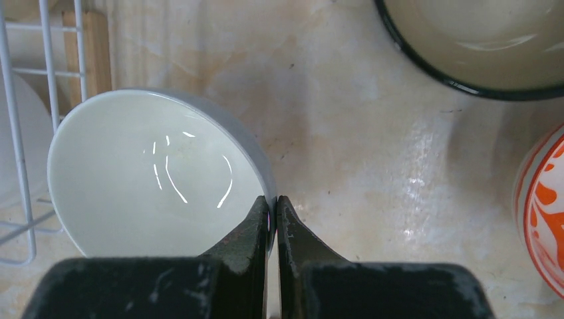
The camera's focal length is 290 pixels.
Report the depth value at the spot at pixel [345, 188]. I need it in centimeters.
20.3
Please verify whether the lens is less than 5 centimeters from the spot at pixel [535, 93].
no
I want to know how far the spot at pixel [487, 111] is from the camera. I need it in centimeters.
17.5
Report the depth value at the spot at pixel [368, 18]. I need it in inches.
6.9
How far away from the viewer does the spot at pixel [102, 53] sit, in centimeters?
21.0
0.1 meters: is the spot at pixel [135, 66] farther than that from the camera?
yes
